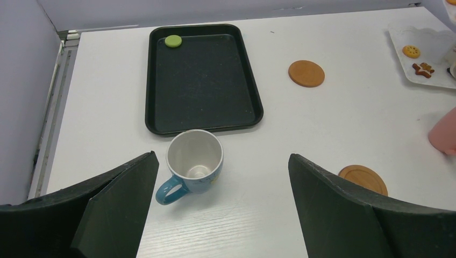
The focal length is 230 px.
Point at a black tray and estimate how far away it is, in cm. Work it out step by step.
Position in the image: (203, 96)
Opposite edges: (147, 82), (253, 77)
Size in pixels = sqrt((253 - 147)^2 + (82 - 77)^2) = 106 px
Physical size: about 24.3 cm
Depth = focal length * physical size / size in pixels = 230 * 24.3 / 106 = 52.7 cm
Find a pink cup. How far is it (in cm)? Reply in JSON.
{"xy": [442, 134], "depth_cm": 46.2}
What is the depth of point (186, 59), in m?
0.590
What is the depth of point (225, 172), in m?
0.434
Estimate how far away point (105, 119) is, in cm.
48.6
